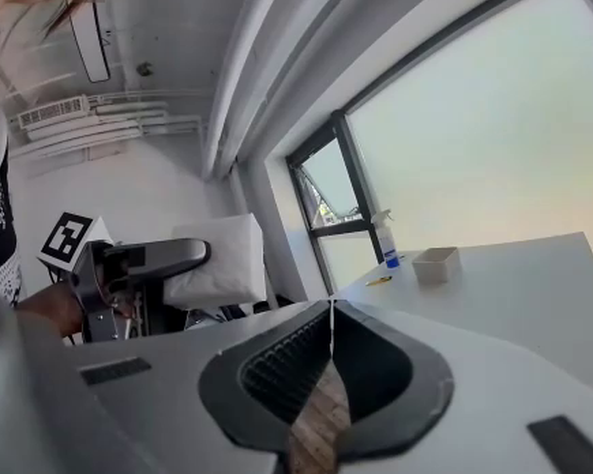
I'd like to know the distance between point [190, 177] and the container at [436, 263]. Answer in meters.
3.109 m.
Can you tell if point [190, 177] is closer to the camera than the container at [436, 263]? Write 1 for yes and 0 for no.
0
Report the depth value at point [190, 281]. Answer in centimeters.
19.4 cm.
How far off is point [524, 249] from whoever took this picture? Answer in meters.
0.421 m.
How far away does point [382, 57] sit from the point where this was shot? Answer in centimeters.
76.7 cm.
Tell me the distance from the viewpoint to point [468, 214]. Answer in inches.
34.6 in.
